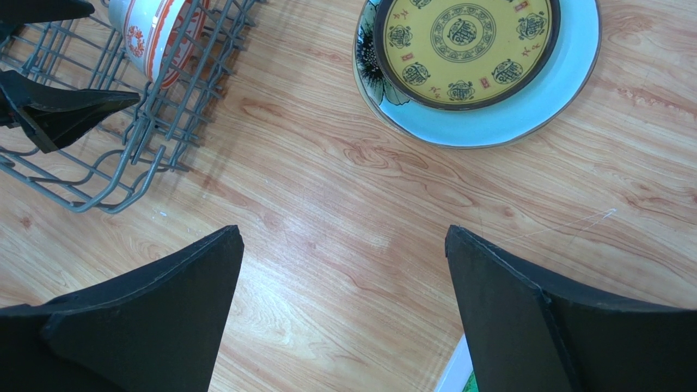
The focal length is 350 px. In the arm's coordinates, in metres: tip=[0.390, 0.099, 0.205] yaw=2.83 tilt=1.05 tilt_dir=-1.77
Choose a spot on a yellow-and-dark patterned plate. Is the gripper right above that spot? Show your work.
Yellow-and-dark patterned plate: at (467, 45)
Where the gripper would land: (383, 244)
Error right in the image ≈ 0.080 m
Error up in the image ≈ 0.172 m
Image right, in the arm's axes = (cos(yaw), sin(yaw)) = (cos(2.83), sin(2.83)) = (-0.952, 0.307)
Image up, in the arm's axes = (-sin(yaw), cos(yaw)) = (-0.307, -0.952)
Move = error right × image right + error up × image up = 0.080 × (-0.952, 0.307) + 0.172 × (-0.307, -0.952) = (-0.129, -0.139) m
New position = tip + move = (0.390, 0.099) + (-0.129, -0.139) = (0.261, -0.040) m
Length of the move = √((-0.129)² + (-0.139)²) = 0.190 m
Lined up (within 0.02 m)? 0.190 ≥ 0.02, so no
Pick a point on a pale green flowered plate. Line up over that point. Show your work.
Pale green flowered plate: at (532, 106)
Where the gripper would land: (383, 244)
Error right in the image ≈ 0.126 m
Error up in the image ≈ 0.109 m
Image right, in the arm's axes = (cos(yaw), sin(yaw)) = (cos(2.83), sin(2.83)) = (-0.952, 0.307)
Image up, in the arm's axes = (-sin(yaw), cos(yaw)) = (-0.307, -0.952)
Move = error right × image right + error up × image up = 0.126 × (-0.952, 0.307) + 0.109 × (-0.307, -0.952) = (-0.153, -0.065) m
New position = tip + move = (0.390, 0.099) + (-0.153, -0.065) = (0.237, 0.034) m
Length of the move = √((-0.153)² + (-0.065)²) = 0.166 m
Lined up before the move (within 0.02 m)? 0.166 ≥ 0.02, so no
